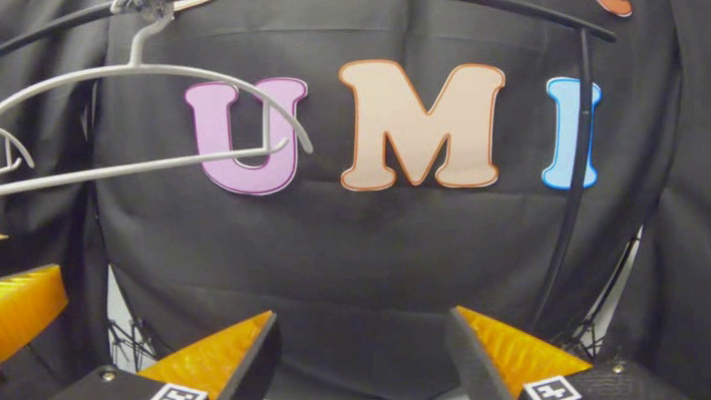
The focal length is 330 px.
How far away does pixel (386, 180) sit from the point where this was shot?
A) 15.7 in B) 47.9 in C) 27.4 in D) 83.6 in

C) 27.4 in

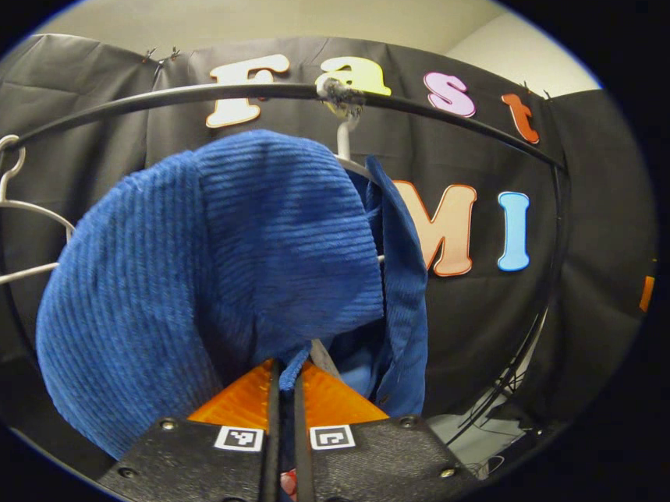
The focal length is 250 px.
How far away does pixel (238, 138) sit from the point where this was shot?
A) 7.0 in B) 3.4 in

B) 3.4 in

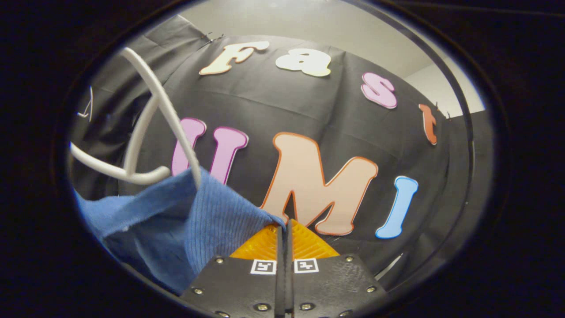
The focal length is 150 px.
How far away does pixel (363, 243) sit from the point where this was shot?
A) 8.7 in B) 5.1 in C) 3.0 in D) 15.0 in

D) 15.0 in

